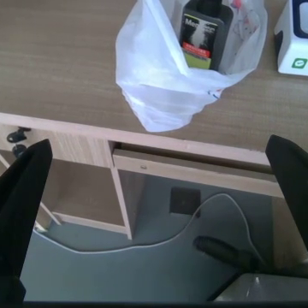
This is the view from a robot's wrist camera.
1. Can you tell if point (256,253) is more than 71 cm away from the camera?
yes
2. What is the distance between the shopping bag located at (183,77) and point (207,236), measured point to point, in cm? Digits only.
82
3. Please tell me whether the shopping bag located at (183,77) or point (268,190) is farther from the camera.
point (268,190)
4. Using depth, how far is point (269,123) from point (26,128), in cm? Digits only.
37
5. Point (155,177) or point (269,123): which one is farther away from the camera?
point (155,177)
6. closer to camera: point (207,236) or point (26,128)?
point (26,128)
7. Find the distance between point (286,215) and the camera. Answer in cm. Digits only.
95
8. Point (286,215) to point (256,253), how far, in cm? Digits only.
17
